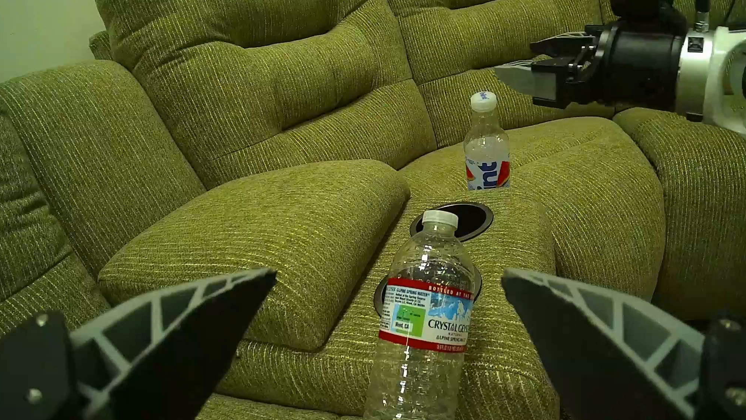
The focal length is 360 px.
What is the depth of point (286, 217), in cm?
38.8
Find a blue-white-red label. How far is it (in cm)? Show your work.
Position in the image: (425, 315)
Endpoints: (382, 308), (469, 322)
Apparent size = sqrt((469 - 382)^2 + (322 - 308)^2) = 88 px
Actual size ≈ 5.9 cm
Distance = focal length * actual size / apparent size = 360 * 5.9 / 88 = 24.1 cm
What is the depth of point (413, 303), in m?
0.227
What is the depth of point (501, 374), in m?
0.253
